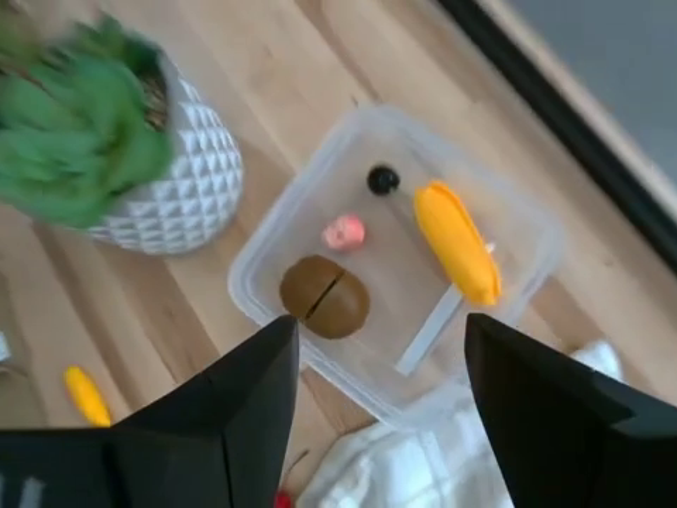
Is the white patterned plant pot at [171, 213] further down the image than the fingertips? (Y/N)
N.

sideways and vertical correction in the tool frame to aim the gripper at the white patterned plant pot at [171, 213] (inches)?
The gripper should go 4.9 in left and 0.9 in down.

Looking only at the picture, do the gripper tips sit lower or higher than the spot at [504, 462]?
In the picture, the gripper tips appear higher than the spot at [504, 462].

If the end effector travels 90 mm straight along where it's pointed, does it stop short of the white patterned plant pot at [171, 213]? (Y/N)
Y

